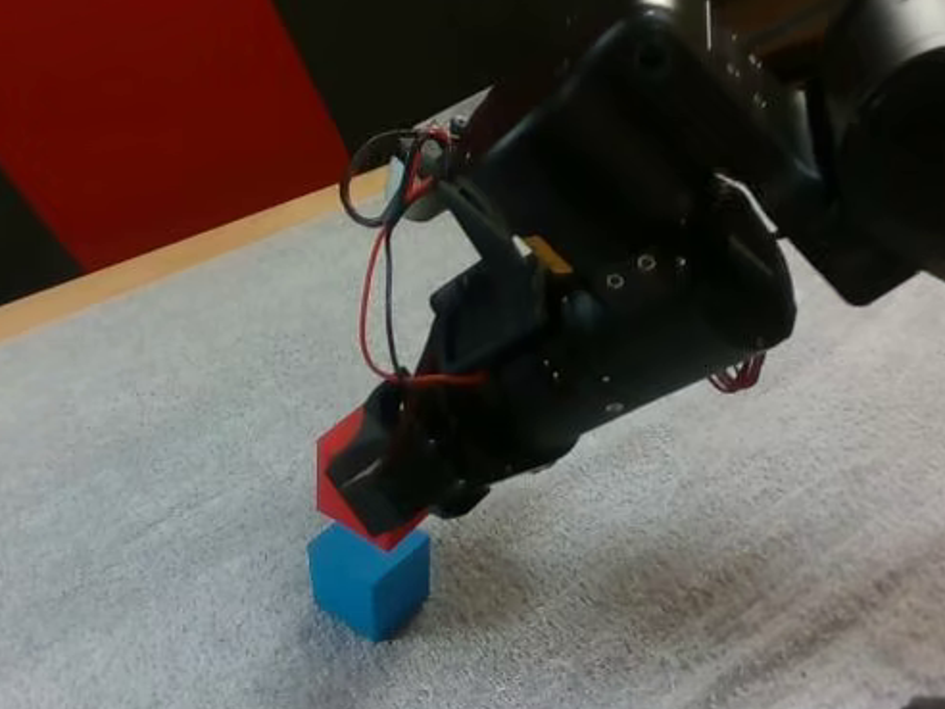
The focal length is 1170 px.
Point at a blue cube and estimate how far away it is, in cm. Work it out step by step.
Location: (371, 588)
Edge pixels: (313, 578), (429, 589)
Size in the image = √((429 − 313)² + (589 − 578)²) = 117 px
Physical size ≈ 5.4 cm
Depth = focal length × physical size / size in the image = 1170 × 5.4 / 117 = 54.0 cm
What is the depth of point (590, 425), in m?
0.386
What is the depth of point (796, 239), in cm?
32.2
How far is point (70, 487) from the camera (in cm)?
60.4
